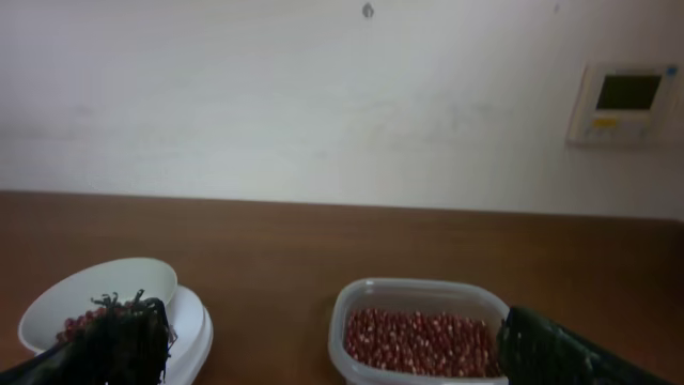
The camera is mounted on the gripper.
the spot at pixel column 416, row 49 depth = 552 mm.
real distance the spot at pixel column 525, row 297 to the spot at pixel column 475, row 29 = 397 mm.
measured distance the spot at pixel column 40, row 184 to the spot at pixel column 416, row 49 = 800 mm.
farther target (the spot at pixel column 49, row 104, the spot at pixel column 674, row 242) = The spot at pixel column 49, row 104.
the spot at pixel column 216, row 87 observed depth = 606 mm.
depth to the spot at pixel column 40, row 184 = 722 mm.
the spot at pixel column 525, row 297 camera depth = 437 mm.
